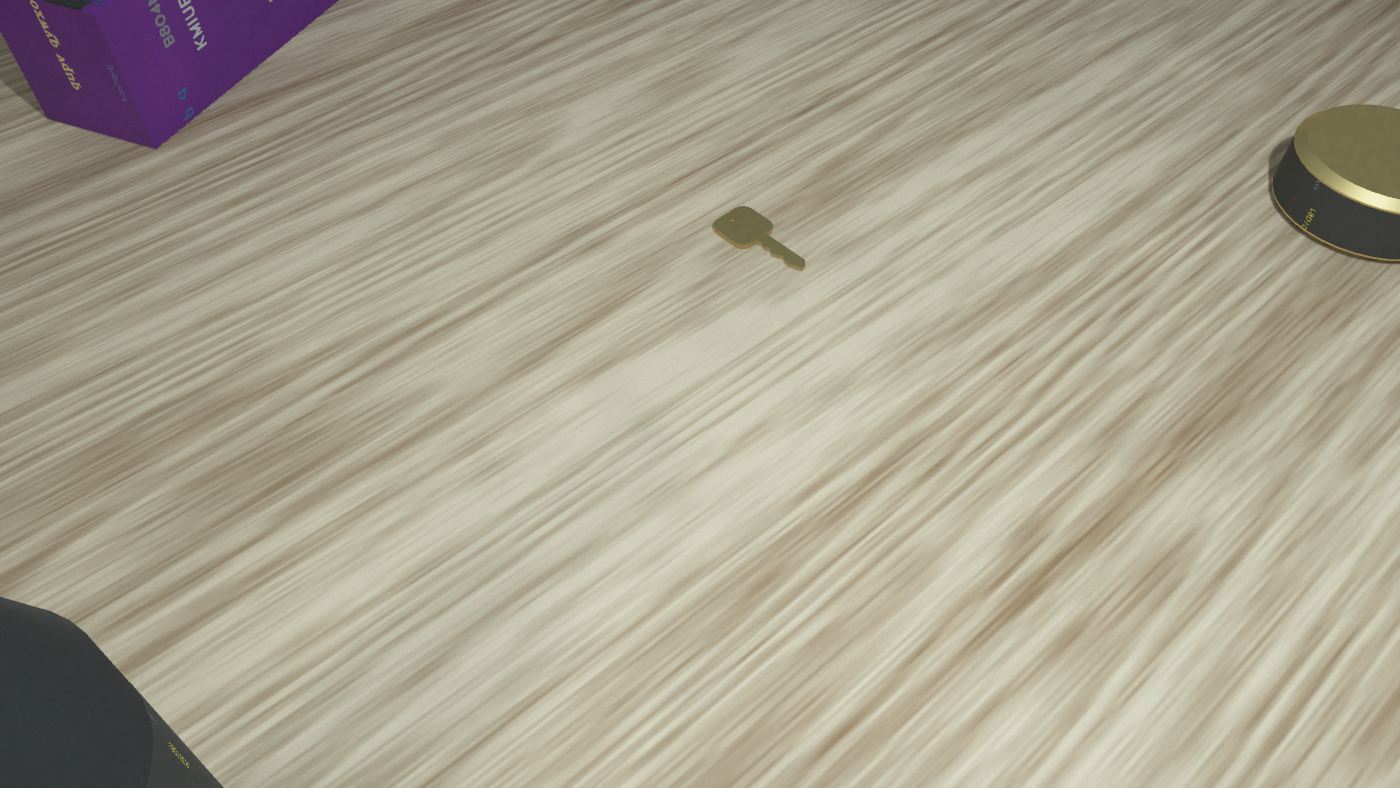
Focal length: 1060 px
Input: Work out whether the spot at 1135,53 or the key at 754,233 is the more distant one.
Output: spot at 1135,53
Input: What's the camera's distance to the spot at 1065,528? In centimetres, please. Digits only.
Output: 40.0
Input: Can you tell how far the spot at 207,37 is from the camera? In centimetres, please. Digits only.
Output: 56.3
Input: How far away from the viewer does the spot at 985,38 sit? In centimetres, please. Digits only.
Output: 62.8
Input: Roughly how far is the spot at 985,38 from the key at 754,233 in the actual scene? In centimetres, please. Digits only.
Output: 23.1
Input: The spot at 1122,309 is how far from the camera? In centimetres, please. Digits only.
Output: 47.8
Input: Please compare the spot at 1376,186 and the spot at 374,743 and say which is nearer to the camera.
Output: spot at 374,743
